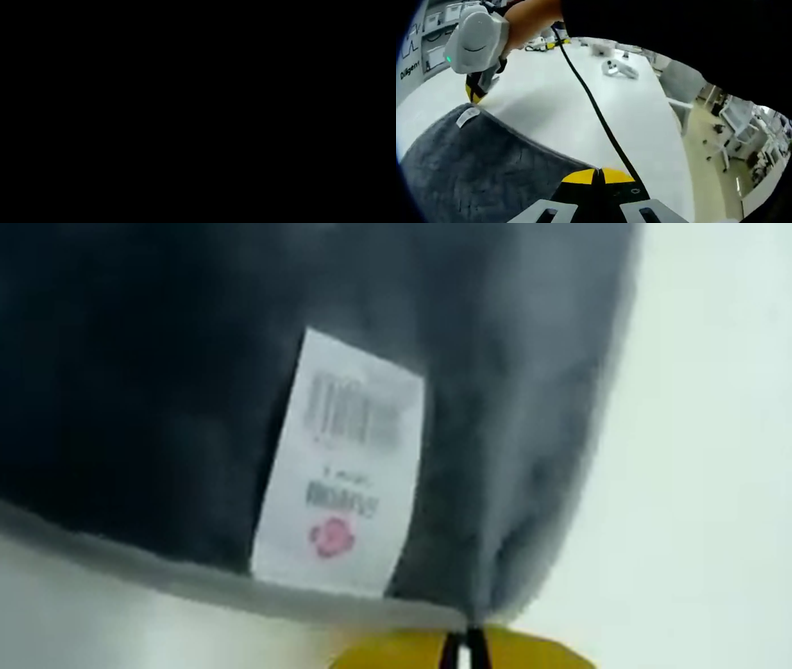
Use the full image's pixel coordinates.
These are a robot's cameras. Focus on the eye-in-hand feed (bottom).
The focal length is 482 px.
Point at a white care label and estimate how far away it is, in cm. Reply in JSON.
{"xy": [343, 462], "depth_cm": 10.2}
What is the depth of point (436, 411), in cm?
11.6
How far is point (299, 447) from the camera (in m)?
0.097
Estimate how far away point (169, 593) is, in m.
0.081
